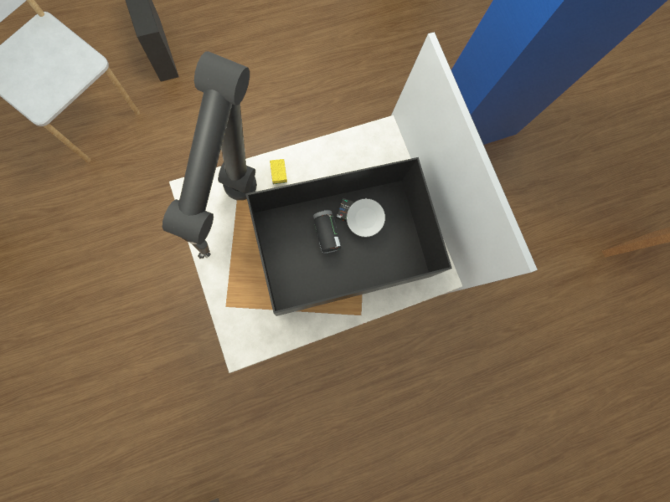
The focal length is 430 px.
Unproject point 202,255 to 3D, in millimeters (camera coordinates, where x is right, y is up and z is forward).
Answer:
(-453, -16, 1471)

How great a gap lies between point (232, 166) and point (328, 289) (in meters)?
0.55

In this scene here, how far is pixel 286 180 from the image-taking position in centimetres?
162.8

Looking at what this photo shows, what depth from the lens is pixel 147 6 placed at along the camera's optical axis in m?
2.15

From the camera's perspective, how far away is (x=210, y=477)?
2148 millimetres

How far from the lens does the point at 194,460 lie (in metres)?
2.15

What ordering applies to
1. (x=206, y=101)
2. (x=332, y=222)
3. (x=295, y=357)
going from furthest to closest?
(x=295, y=357), (x=332, y=222), (x=206, y=101)

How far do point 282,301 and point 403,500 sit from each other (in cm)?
138.4

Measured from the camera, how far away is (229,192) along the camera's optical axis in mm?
1589

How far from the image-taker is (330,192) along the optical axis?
5.260ft

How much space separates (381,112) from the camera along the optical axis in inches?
102.55

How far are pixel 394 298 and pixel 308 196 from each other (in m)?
0.49

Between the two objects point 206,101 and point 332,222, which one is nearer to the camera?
point 206,101

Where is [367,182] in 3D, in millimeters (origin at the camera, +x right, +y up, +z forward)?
(120, 254, 1608)

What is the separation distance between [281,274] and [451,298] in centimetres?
121.8

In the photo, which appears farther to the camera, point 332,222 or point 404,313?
point 404,313

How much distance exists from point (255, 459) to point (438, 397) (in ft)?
3.31

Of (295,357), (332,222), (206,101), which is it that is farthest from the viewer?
(295,357)

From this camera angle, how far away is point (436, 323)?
94.46 inches

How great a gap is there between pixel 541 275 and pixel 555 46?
1.32 meters

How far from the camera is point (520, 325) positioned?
2442mm

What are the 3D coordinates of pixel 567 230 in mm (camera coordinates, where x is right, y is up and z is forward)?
(1388, 123, 2578)

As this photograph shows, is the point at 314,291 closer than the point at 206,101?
No
